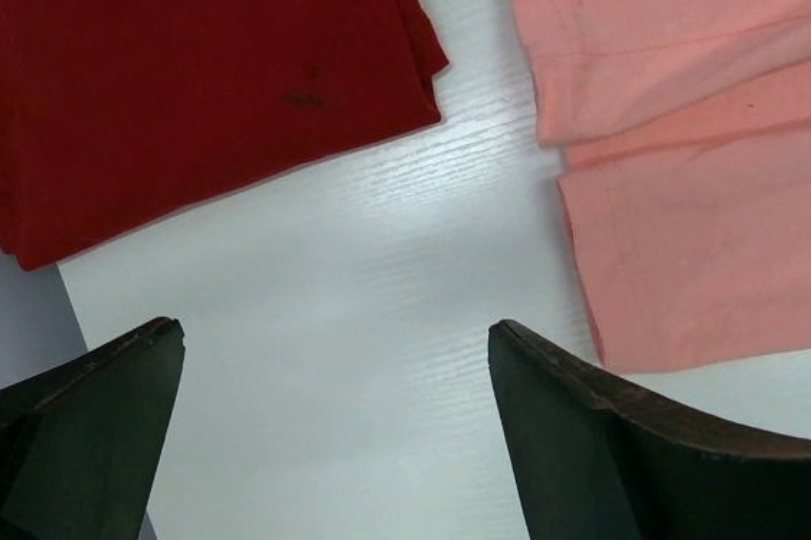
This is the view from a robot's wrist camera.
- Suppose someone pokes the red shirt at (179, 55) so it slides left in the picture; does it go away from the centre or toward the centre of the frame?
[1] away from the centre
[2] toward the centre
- [1] away from the centre
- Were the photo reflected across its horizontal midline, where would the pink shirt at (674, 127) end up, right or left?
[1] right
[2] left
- [1] right
